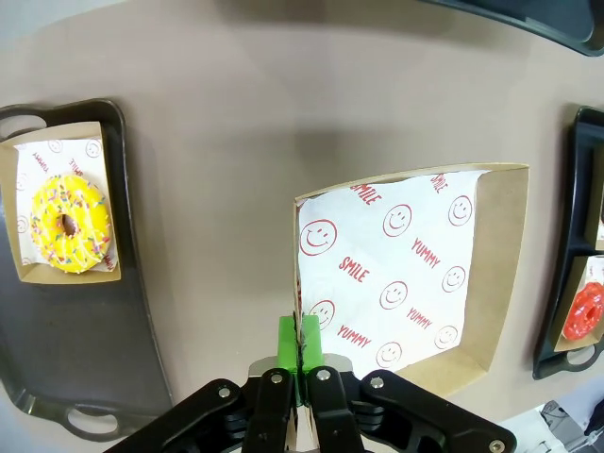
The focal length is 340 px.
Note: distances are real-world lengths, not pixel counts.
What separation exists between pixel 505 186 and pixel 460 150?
16.3 centimetres

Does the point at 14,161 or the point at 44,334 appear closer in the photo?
the point at 14,161

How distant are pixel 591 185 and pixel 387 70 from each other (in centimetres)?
31.7

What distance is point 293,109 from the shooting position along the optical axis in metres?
0.292

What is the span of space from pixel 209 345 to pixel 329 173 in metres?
0.219

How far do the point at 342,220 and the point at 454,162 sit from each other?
0.228m

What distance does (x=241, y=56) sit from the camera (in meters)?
0.276

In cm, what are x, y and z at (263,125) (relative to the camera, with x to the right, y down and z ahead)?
(-3.4, -9.4, 29.4)

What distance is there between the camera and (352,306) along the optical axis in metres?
0.165

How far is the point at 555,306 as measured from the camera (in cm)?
35.4

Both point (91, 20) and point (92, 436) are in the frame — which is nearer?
point (91, 20)

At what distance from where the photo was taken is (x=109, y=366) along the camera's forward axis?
33.7cm

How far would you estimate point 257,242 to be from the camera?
320 millimetres

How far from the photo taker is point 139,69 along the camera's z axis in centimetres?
26.8

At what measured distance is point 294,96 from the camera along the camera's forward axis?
290mm

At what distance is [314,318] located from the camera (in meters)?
0.132

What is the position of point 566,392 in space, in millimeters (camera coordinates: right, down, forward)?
(498, 302, 448)

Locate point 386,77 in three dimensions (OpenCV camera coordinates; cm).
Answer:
(7.9, -14.3, 29.2)

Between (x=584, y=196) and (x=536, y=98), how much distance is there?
0.151 metres

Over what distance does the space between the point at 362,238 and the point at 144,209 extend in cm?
23.1
